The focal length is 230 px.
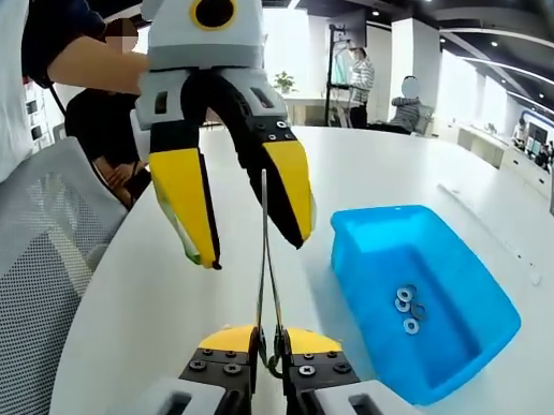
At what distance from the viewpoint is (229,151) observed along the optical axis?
20.35 inches

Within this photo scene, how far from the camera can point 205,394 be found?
1.82 inches

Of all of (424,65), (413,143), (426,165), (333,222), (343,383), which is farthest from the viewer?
(424,65)

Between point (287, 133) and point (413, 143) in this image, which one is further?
point (413, 143)

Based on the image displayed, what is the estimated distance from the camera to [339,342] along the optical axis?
14.2 centimetres

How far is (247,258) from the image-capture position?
219mm

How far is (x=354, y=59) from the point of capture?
1.557 meters

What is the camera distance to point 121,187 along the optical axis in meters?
0.723

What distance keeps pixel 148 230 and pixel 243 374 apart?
0.823 feet

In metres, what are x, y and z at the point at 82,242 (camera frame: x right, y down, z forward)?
(-0.252, 0.039, 0.211)

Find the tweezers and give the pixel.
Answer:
[267,269]

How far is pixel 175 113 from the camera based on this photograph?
0.098 metres

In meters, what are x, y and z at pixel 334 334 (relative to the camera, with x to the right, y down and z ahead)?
(0.044, 0.095, 0.148)

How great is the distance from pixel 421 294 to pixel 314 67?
4233mm

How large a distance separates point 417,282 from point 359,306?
83 mm

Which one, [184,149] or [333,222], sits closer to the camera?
[184,149]

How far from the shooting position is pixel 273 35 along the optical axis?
3133 mm

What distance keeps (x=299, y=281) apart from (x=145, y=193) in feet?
0.998
